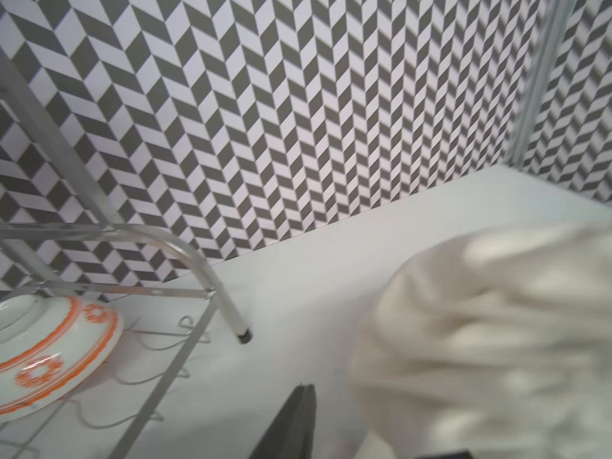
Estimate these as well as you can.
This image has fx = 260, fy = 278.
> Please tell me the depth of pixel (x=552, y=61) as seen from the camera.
47.2 centimetres
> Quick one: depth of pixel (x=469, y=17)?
39.9 centimetres
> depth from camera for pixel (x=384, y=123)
44.5 centimetres
